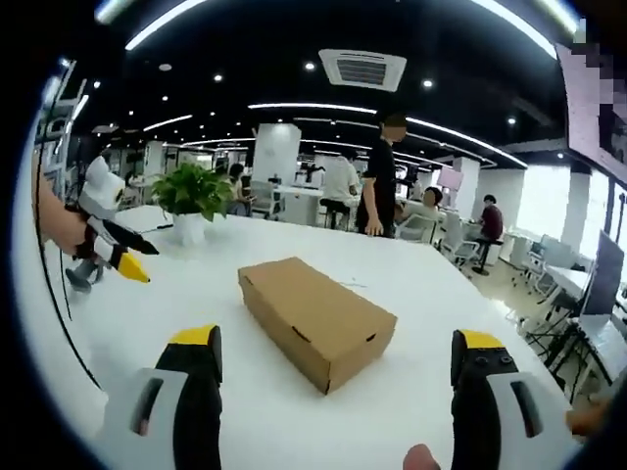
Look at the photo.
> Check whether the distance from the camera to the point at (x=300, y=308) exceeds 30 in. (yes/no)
No.
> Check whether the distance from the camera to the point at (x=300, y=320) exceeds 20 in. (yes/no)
No.
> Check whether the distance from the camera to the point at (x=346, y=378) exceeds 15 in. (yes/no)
No.
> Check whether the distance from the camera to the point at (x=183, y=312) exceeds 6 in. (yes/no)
Yes.
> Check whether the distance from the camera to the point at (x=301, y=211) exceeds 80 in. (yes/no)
Yes.
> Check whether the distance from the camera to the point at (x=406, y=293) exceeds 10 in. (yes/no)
Yes.
